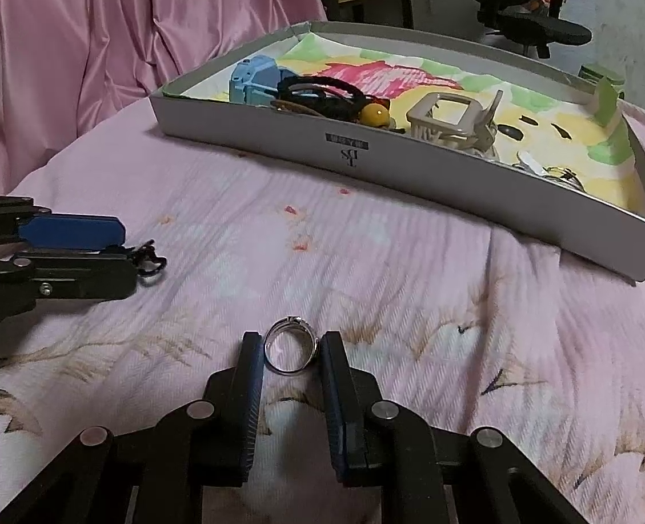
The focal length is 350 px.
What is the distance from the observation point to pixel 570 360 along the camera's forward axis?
9.9cm

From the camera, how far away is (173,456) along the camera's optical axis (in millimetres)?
60

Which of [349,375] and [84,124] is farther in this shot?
[84,124]

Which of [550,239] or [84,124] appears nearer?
[550,239]

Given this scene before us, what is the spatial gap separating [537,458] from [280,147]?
0.19 meters

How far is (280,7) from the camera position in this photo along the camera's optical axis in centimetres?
76.7

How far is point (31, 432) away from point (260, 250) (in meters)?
0.12

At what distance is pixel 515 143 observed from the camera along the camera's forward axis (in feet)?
0.69

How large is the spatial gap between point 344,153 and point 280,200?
4.1 centimetres

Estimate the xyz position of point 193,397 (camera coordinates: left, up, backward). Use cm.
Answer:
(4.1, -4.5, -10.3)

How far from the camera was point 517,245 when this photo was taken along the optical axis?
0.15 m

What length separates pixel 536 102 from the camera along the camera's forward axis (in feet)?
0.87

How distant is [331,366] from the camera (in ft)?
0.33

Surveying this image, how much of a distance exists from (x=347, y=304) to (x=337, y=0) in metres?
0.97

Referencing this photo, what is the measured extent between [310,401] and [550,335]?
0.297ft

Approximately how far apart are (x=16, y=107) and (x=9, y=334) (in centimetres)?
38.5

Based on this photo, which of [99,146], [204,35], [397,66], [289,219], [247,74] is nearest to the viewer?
[289,219]

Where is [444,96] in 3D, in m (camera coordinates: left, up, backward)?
(-0.079, 0.101, -0.193)

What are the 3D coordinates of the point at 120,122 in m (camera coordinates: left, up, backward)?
(0.197, 0.139, -0.286)

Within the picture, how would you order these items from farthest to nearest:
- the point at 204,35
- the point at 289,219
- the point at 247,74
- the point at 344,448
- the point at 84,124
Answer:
the point at 204,35 → the point at 84,124 → the point at 247,74 → the point at 289,219 → the point at 344,448

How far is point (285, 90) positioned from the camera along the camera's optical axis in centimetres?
18.9

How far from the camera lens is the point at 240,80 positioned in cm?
20.6

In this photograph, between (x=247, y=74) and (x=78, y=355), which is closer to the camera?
(x=78, y=355)
